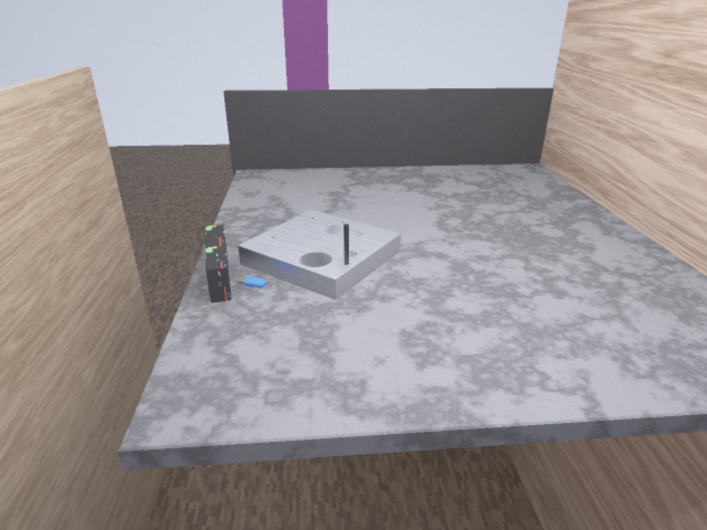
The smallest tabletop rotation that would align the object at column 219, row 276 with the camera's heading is 15 degrees.
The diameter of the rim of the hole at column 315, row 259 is 4.9 centimetres.
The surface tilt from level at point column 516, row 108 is 90 degrees.
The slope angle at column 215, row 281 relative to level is 90 degrees.
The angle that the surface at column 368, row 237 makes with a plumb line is 89 degrees.
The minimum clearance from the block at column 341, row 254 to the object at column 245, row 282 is 2.3 centimetres.
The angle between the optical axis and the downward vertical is 62 degrees.
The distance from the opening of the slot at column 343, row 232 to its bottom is 1.7 centimetres.
